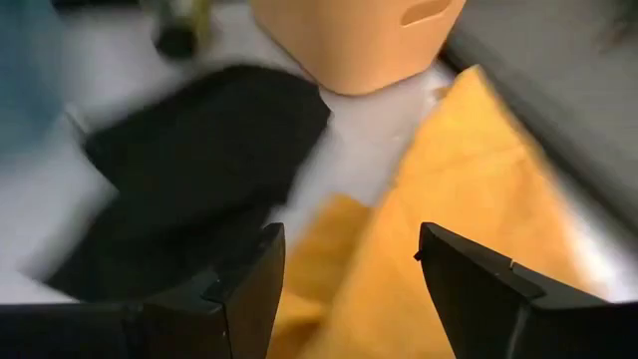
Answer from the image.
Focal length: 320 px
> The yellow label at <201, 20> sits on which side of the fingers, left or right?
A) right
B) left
B
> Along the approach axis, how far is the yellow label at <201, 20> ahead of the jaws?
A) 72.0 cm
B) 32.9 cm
B
